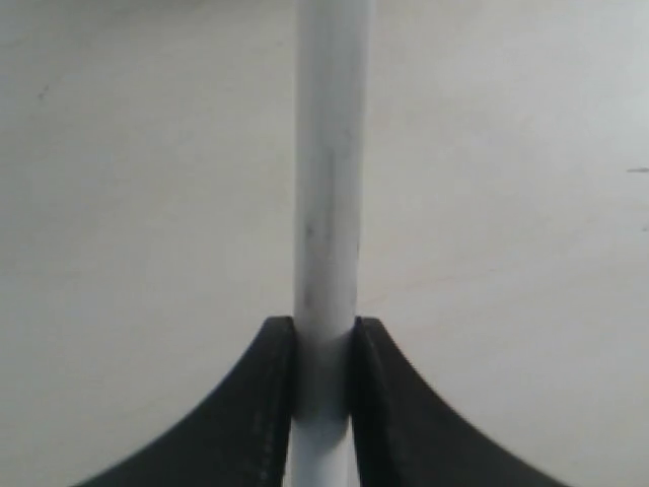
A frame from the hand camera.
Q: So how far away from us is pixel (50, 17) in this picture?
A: It's about 23.2 cm away.
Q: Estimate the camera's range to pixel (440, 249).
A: I'd estimate 26.4 cm.
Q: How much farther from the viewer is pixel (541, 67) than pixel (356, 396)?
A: 16.0 cm farther.
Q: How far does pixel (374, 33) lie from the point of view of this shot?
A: Roughly 25.1 cm from the viewpoint.
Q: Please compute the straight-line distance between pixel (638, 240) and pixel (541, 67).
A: Just about 11.0 cm.
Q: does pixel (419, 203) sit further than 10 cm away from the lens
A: yes
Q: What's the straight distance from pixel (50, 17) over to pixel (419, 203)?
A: roughly 19.7 cm
